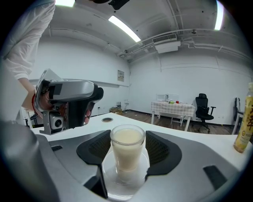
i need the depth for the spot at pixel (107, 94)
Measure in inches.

approximately 102.2in

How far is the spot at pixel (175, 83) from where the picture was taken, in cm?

approximately 196.1cm

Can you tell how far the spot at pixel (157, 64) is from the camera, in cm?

approximately 232.1cm

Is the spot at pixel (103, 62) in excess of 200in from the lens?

no

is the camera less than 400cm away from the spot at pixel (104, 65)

yes

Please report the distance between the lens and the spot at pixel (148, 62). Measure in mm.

approximately 2626mm

